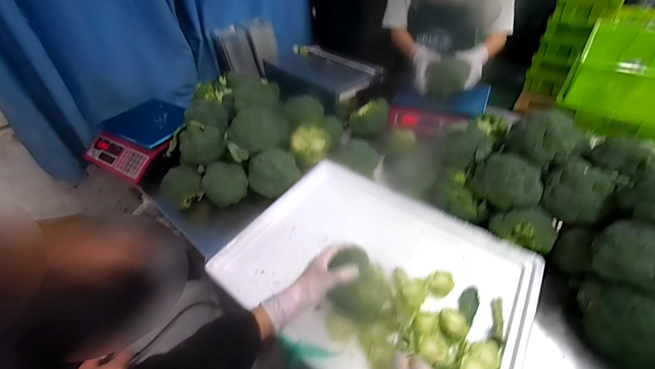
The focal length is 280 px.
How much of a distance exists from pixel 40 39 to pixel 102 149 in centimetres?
36.6

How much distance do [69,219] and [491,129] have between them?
1.682m

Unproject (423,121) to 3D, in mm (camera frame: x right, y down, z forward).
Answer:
(336, -222, 962)

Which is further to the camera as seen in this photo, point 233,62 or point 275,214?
point 233,62

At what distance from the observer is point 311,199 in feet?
2.332

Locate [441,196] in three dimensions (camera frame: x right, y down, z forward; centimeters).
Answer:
(28.0, 3.0, 67.9)

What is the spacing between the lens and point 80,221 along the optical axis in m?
1.254

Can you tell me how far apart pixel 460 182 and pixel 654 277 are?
32.9 cm

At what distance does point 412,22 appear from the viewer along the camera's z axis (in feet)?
3.624

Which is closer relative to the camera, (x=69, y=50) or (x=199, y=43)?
(x=69, y=50)

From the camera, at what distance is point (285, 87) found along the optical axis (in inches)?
48.97

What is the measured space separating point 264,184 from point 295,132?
7.89 inches

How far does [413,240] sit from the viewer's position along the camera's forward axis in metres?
0.657

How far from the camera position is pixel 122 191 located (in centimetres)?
128.2

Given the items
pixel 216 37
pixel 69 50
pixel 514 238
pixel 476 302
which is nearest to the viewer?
pixel 476 302

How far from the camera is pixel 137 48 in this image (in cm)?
109.1

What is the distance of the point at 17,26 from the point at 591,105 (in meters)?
1.903

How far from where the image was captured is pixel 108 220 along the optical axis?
133.2cm

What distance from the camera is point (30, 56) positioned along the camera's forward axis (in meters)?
0.870

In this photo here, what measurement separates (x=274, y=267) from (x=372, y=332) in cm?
23.3

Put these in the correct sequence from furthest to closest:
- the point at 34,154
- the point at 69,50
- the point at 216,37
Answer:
the point at 216,37 → the point at 34,154 → the point at 69,50

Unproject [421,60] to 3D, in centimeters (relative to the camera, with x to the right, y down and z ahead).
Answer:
(33.1, -43.5, 96.4)

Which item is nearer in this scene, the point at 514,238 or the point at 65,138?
the point at 514,238
